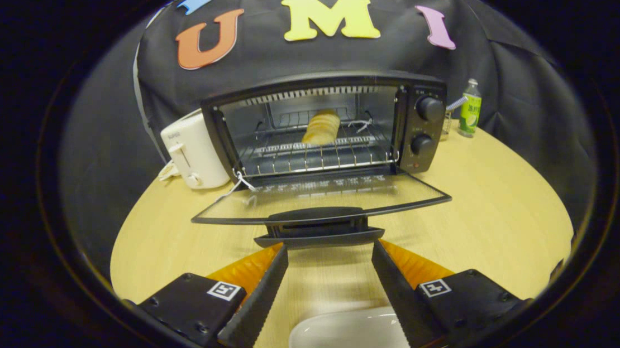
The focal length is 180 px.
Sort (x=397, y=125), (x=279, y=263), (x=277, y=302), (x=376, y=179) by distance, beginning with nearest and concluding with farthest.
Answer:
(x=279, y=263) < (x=277, y=302) < (x=397, y=125) < (x=376, y=179)

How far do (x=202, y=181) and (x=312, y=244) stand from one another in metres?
0.270

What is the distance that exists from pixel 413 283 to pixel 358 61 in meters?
0.656

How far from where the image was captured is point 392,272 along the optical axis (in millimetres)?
87

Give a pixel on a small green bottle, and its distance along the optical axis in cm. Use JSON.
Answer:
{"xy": [471, 109], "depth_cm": 32.7}

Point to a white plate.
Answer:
[352,336]

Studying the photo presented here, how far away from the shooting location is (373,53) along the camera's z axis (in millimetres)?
461

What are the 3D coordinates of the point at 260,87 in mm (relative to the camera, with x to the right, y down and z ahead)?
(-58, -111, 179)

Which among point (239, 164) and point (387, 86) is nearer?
point (387, 86)

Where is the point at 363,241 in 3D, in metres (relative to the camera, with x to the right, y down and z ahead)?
(0.043, 0.064, 0.136)

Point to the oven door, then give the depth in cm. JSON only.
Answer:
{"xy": [324, 196], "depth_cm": 28.4}

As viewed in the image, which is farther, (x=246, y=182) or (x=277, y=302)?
(x=246, y=182)

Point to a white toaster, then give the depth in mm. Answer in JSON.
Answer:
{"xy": [193, 152], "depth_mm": 263}

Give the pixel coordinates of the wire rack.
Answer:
[319, 157]

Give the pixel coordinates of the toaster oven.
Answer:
[324,127]

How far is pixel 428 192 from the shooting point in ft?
0.833

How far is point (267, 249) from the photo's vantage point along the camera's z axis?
5.23 inches

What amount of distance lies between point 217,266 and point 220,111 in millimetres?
228

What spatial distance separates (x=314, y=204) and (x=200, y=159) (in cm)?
21.2

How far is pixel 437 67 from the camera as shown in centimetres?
46.4

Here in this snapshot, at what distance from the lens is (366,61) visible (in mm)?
479

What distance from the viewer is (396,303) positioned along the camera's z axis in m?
0.070

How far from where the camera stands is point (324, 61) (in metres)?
0.487
